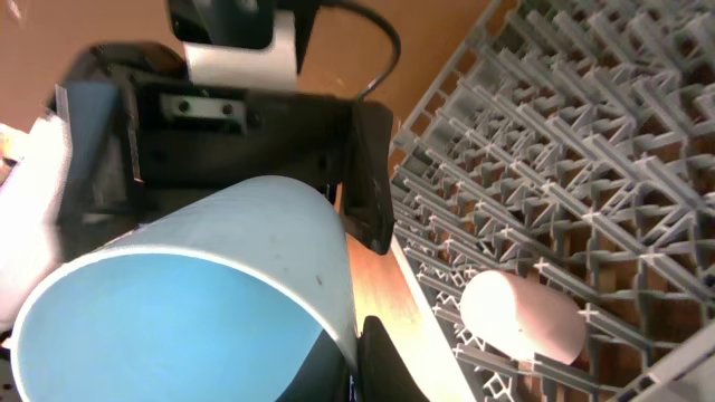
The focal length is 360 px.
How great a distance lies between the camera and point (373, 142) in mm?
159

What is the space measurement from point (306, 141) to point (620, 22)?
45.5 centimetres

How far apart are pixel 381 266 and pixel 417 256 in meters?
0.140

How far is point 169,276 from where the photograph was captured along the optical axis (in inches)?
4.25

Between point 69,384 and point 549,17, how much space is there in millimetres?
620

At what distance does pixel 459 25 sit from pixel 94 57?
72.2 centimetres

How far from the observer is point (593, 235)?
347 millimetres

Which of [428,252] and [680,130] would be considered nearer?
[680,130]

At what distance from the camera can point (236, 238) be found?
0.077 metres

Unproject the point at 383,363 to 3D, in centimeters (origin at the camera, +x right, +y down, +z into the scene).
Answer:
(0.5, 3.0, 6.6)

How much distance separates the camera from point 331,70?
766 millimetres

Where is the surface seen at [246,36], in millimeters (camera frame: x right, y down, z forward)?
(-49, -75, 164)

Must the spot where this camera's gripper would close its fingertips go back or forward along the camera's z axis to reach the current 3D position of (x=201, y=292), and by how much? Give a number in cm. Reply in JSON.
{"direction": "forward", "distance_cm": 2.2}

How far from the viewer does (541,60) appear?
50.9cm

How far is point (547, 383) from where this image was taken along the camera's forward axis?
1.048 ft

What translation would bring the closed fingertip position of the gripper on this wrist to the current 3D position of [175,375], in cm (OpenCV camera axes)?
(-5.0, 1.5, 0.7)

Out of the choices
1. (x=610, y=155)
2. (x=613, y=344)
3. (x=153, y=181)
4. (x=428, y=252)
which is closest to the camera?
(x=153, y=181)

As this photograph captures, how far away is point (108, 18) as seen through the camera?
594mm

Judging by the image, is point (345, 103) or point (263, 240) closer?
point (263, 240)

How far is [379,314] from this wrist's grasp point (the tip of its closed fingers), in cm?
53.2

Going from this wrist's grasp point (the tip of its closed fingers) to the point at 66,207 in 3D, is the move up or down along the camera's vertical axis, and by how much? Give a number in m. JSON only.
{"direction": "up", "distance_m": 0.033}

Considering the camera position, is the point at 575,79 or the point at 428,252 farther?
the point at 428,252

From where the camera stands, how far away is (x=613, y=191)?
356mm

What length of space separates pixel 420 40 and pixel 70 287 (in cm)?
79.5

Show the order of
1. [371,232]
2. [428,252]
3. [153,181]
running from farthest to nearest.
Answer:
[428,252] → [153,181] → [371,232]

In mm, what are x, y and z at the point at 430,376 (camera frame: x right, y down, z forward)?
(96, 222, 453)

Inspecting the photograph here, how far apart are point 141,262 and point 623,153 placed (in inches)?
16.61
